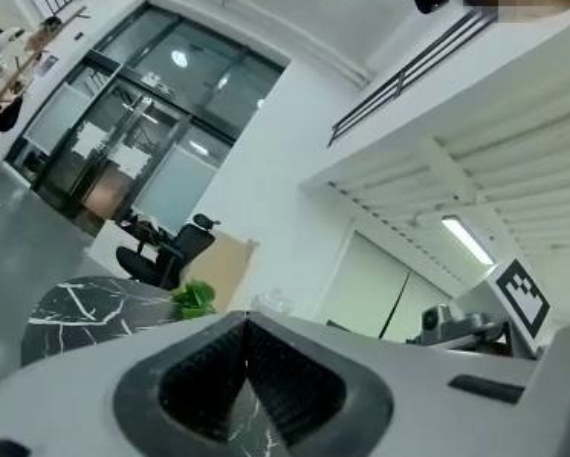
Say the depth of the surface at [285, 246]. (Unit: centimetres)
Approximately 351.0 centimetres.
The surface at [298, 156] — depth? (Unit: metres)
Depth: 3.611 metres.
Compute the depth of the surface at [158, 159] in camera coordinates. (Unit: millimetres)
I'd estimate 3173 millimetres.
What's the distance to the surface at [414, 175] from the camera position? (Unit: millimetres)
Roughly 2526 millimetres.
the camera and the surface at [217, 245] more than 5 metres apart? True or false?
false
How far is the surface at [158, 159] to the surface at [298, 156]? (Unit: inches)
Approximately 89.5 inches.
